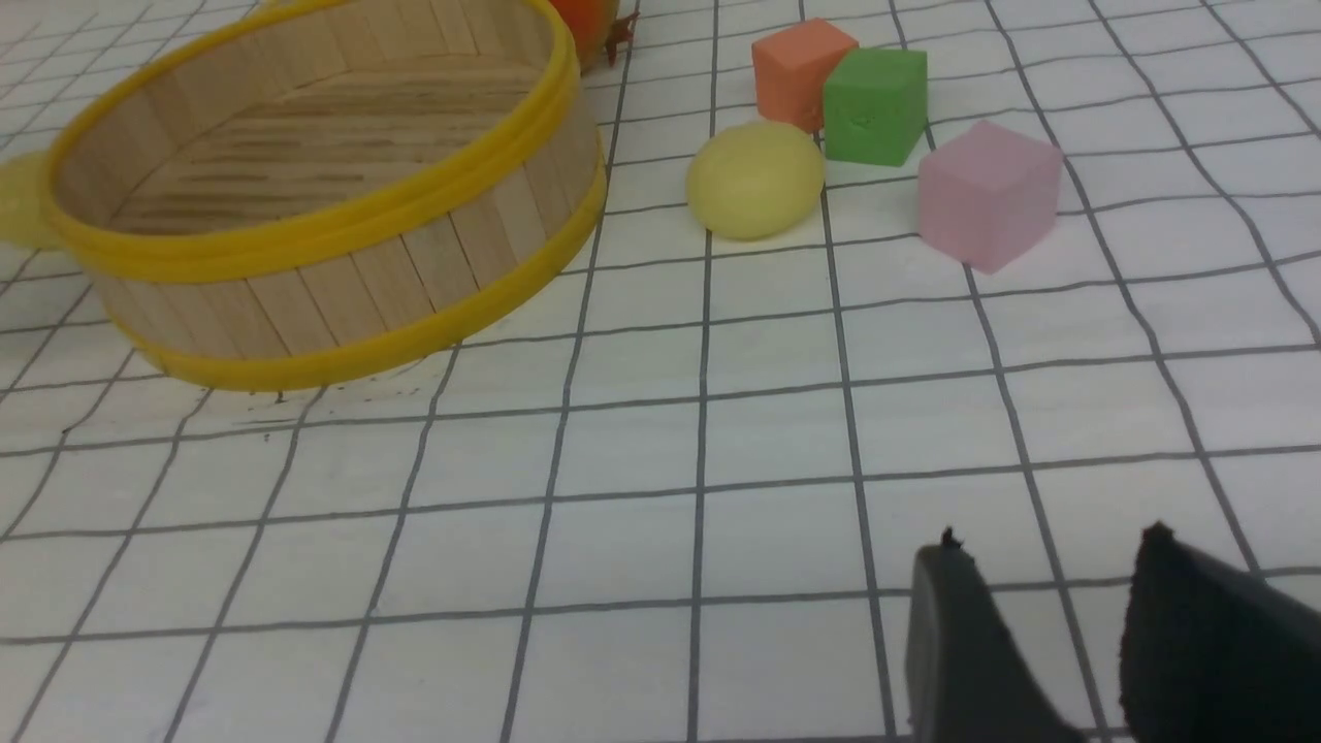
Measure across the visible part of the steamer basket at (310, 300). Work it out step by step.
True size ~ 21.9 cm
Opposite edges: (40, 205), (607, 181)
Size in the image = sqrt((607 - 40)**2 + (205 - 181)**2) = 568 px
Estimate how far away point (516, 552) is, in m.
0.289
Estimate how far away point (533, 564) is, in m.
0.285
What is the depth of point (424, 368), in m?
0.361
